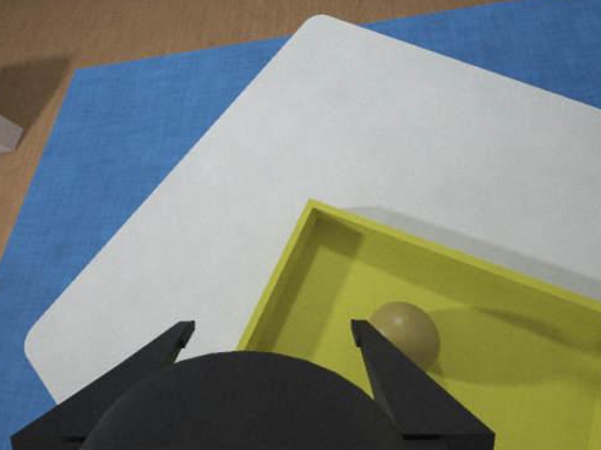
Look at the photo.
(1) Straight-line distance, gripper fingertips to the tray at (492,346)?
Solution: 0.129 metres.
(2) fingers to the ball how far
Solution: About 0.069 metres.
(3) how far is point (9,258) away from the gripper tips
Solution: Close to 0.284 metres.
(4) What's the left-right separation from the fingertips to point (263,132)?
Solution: Something like 0.017 metres to the left.
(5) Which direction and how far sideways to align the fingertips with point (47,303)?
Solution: Probably 0.192 metres to the left.
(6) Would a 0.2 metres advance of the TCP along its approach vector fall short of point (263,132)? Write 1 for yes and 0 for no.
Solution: 0
